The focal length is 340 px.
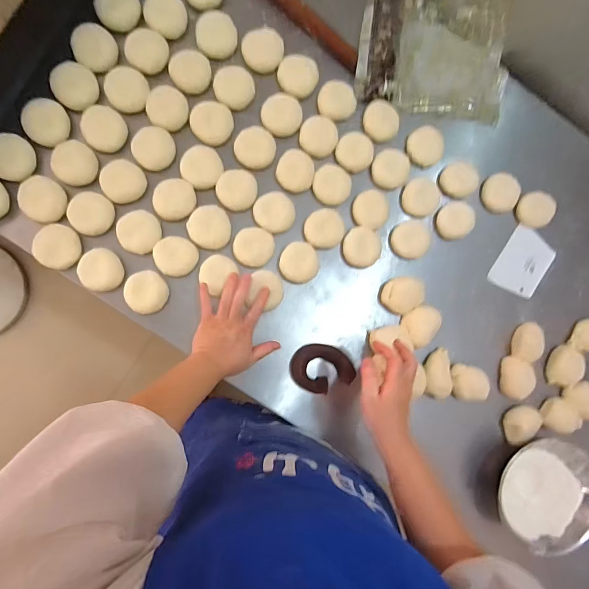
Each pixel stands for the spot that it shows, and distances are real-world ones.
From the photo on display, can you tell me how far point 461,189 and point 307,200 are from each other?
0.922 feet

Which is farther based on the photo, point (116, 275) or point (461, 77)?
point (461, 77)

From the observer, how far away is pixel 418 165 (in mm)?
663

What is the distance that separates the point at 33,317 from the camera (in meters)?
1.37

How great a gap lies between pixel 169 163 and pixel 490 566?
695mm

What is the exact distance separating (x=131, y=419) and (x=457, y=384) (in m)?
0.52

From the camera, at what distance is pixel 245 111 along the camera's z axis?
642mm

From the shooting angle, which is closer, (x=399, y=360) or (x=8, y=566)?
(x=8, y=566)

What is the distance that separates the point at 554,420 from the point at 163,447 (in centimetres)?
69.9

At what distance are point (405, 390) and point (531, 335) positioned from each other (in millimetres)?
336

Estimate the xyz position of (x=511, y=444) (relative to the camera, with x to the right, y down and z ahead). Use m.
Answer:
(0.391, 0.275, 0.604)

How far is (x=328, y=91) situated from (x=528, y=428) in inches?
27.58

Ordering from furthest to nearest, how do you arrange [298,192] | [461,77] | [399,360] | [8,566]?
[461,77] > [298,192] > [399,360] > [8,566]

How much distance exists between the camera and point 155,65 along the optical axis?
24.06 inches

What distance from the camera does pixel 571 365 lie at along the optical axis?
0.63m

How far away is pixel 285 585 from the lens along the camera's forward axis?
0.591ft

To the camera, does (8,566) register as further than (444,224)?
No

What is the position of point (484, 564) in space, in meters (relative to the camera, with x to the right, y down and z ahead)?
(0.185, 0.265, 0.316)

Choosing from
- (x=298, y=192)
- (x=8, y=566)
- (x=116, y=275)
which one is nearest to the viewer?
(x=8, y=566)

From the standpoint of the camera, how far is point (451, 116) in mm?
691

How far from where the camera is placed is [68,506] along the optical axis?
0.19m

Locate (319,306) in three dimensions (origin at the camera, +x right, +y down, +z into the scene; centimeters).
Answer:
(4.2, 2.6, 60.9)

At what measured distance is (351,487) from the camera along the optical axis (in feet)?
1.28
